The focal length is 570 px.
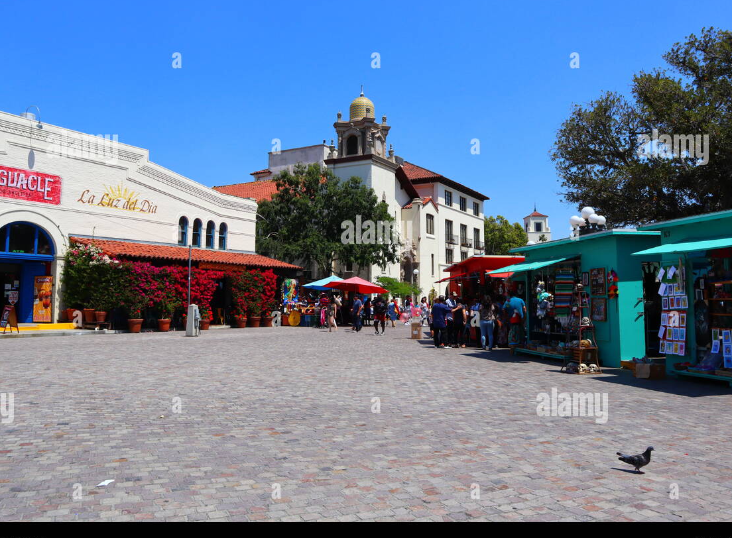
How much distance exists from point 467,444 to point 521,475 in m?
1.23

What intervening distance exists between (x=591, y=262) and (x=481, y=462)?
10.4 meters

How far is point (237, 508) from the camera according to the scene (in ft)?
14.1

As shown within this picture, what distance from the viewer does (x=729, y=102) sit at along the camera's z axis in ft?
80.8

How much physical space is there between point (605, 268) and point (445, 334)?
744cm

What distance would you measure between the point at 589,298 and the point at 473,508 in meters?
11.5

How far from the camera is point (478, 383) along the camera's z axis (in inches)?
444

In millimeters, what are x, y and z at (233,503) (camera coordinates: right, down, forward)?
(-1017, 1801, 4410)

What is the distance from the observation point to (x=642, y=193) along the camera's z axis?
27.9m

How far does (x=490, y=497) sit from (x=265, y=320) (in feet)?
95.8

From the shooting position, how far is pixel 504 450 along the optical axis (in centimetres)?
610

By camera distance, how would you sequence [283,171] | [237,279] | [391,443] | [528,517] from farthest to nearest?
[283,171]
[237,279]
[391,443]
[528,517]

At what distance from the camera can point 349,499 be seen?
178 inches

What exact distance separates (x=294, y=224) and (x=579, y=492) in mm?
37138

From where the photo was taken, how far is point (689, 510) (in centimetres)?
429

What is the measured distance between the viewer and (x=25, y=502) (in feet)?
14.6

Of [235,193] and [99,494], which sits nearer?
[99,494]

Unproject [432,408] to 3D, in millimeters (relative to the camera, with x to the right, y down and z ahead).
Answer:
(1004, 2097, 8578)

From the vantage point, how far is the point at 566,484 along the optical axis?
493 cm

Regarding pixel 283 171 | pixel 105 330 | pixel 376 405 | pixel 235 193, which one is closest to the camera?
pixel 376 405

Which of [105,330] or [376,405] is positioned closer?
[376,405]

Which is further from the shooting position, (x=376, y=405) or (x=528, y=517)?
(x=376, y=405)

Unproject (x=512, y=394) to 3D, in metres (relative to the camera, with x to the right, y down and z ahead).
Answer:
(2.56, 2.20, 9.95)
